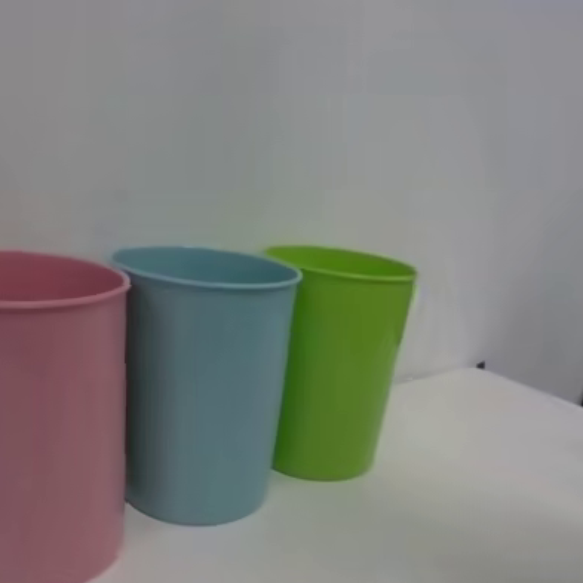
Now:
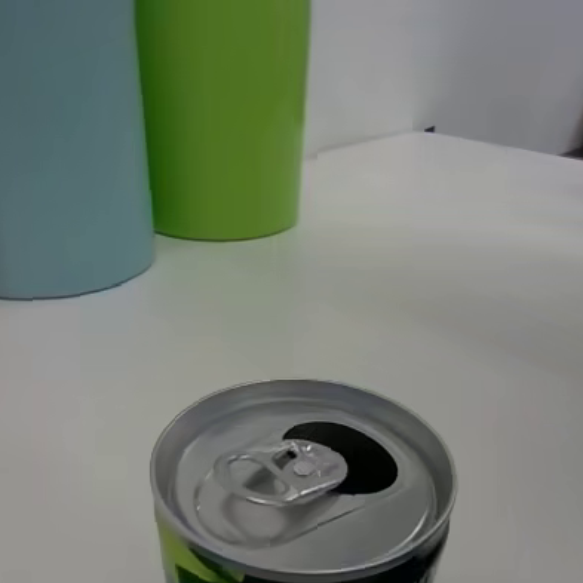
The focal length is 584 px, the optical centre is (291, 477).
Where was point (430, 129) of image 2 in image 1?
[482, 365]
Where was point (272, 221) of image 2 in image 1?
[355, 468]
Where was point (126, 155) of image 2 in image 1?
[267, 437]
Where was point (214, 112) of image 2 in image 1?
[326, 402]
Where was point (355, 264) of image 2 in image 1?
[415, 515]
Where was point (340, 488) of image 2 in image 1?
out of view
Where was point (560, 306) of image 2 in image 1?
[565, 576]
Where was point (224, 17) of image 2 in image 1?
[344, 351]
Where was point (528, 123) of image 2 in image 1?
[566, 354]
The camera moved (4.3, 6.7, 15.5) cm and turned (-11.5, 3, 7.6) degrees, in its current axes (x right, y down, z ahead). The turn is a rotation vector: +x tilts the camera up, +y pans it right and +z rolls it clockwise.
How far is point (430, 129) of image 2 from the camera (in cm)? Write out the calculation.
Same point in image 1: (482, 365)
Lens distortion: small
Without the rotation = (482, 365) rotated by (11.5, -3, -7.6) degrees = (435, 216)
Shift in y = 216 − 129 = 87 px
Pixels from centre = 216 − 477 = -261 px
Depth = (focal length × move down − pixels from centre × move ahead) / shift = (584 × 6.7 − (-261) × 15.5) / 87 = (3912.8 − (-4045.5)) / 87 = 7958.3 / 87 = 91.5 cm
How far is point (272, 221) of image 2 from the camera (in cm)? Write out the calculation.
Same point in image 1: (355, 468)
Lens distortion: small
Without the rotation = (355, 468) rotated by (11.5, -3, -7.6) degrees = (316, 343)
Shift in y = 343 − 221 = 122 px
Pixels from centre = 343 − 477 = -134 px
Depth = (focal length × move down − pixels from centre × move ahead) / shift = (584 × 6.7 − (-134) × 15.5) / 122 = (3912.8 − (-2077)) / 122 = 5989.8 / 122 = 49.1 cm
